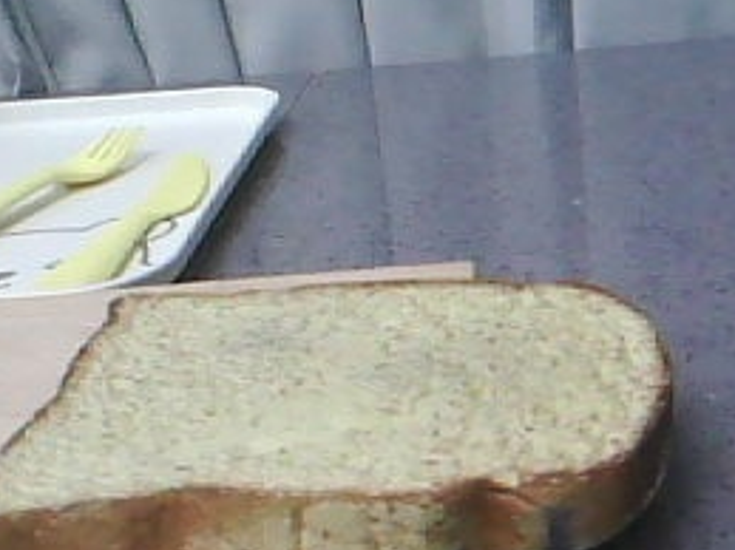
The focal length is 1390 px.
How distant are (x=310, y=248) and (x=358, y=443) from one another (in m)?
0.227

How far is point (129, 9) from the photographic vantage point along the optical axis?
784 mm

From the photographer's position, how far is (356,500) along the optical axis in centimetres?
26.9

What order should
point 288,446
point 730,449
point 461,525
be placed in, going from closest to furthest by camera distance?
point 461,525 < point 288,446 < point 730,449

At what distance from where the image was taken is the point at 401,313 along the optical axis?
1.155ft

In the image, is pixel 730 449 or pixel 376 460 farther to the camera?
pixel 730 449

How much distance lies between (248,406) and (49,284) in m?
0.183

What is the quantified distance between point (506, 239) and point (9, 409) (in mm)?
192

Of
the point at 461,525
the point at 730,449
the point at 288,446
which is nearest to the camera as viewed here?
the point at 461,525

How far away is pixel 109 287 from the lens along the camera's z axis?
456 millimetres

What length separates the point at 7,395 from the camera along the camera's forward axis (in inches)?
14.91

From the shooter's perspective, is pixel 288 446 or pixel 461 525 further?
pixel 288 446

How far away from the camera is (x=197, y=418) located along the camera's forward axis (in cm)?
31.1

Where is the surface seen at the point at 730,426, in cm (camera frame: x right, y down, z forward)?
(9.2, 3.8, 34.6)

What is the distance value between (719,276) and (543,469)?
0.188 m

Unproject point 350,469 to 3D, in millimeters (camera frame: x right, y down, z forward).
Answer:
(-3, 39, 279)

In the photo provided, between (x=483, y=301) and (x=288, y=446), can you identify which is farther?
(x=483, y=301)

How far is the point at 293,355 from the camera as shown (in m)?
0.337

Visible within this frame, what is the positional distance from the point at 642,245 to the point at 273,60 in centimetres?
36.0

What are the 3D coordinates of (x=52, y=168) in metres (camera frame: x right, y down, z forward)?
(-0.129, -0.044, 0.594)

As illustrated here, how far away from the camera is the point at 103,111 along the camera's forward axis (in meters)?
0.701

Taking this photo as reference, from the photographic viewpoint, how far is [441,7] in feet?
2.521

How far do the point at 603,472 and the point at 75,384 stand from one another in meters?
0.133
